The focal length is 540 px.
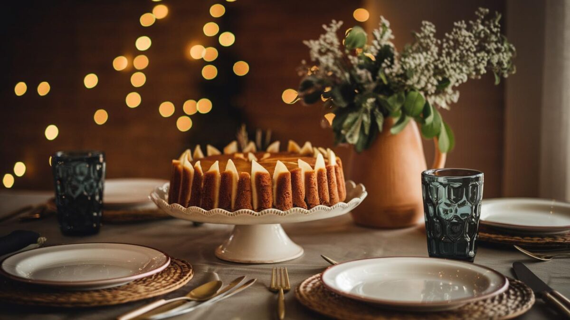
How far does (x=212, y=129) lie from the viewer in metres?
3.46

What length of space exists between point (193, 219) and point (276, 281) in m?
0.28

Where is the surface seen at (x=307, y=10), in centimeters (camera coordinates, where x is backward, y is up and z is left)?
(-328, 91, -13)

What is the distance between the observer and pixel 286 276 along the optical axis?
96 cm

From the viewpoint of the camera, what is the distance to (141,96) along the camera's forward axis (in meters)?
3.60

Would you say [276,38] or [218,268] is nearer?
[218,268]

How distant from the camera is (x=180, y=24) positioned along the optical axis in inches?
138

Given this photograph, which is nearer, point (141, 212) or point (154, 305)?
point (154, 305)

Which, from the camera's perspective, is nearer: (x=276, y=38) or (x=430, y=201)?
(x=430, y=201)

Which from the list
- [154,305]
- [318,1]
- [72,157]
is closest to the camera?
[154,305]

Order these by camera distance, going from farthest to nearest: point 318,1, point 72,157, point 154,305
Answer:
point 318,1 > point 72,157 > point 154,305

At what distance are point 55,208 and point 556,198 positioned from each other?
6.54ft

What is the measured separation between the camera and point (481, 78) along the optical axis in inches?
102

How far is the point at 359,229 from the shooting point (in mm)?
1452

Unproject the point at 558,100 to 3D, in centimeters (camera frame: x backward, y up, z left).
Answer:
(-228, 25, -116)

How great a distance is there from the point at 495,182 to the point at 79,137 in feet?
8.76

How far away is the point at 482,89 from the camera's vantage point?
256 cm

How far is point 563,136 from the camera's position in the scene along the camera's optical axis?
2279mm

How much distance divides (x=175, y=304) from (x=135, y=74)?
3009 mm

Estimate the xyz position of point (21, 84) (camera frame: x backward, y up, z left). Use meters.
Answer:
(-3.69, 0.52, 1.81)

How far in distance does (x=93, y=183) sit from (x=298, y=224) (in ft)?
1.85

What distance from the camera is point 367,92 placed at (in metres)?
1.33

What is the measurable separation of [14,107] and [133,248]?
318 centimetres
